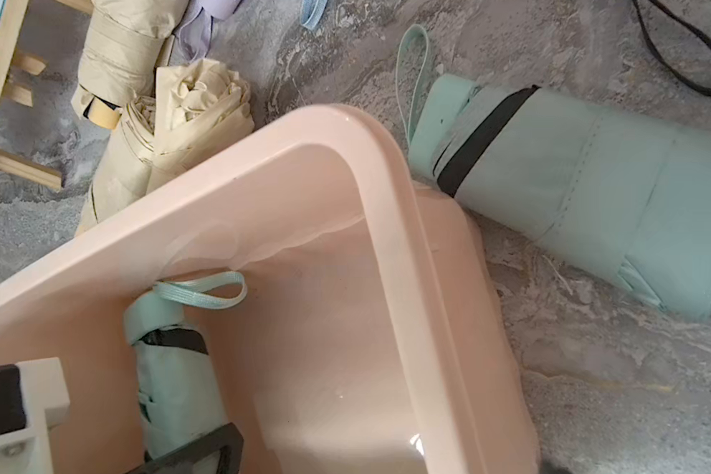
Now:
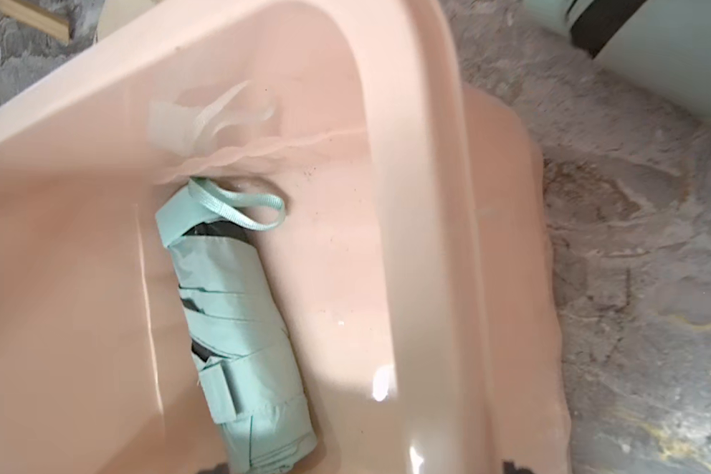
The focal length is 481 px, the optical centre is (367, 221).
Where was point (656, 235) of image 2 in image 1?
[515, 312]
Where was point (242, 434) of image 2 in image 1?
out of view
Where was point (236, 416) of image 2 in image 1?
out of view
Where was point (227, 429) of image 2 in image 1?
out of view
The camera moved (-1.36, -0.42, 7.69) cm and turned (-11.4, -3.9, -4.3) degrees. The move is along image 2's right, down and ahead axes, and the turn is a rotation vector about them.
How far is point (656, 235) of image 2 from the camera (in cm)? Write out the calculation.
In image 1: (515, 312)
Lens distortion: small
Corrected for the turn = (515, 312) rotated by (11.4, 3.9, 4.3) degrees = (545, 228)
Parallax in x = 545 - 656 = -111 px
Pixels from centre = 545 - 367 = 178 px
Depth = (focal length · move right - pixels from centre · move ahead) / parallax = (481 · (-1.36) - 178 · 7.69) / (-111) = (-654.16 - 1368.82) / (-111) = -2022.98 / (-111) = 18.2 cm
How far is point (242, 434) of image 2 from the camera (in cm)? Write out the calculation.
In image 1: out of view, so can't triangulate
Depth by eye ≈ 26.3 cm
